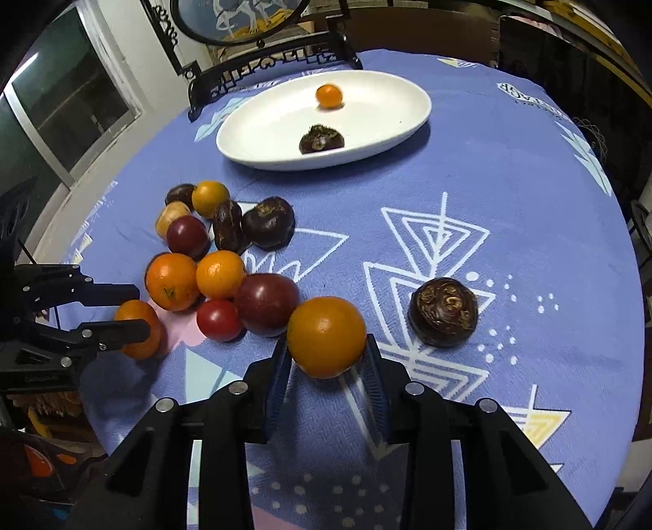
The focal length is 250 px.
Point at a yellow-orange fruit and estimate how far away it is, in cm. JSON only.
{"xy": [327, 337], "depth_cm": 9.9}
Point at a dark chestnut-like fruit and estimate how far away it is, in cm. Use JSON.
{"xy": [321, 139], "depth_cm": 19.6}
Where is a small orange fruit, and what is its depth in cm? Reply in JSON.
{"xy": [329, 96], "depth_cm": 25.7}
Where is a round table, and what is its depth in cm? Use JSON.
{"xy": [509, 195], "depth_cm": 16.9}
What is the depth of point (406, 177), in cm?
19.9
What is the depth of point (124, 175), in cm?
37.1
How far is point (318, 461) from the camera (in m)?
0.111
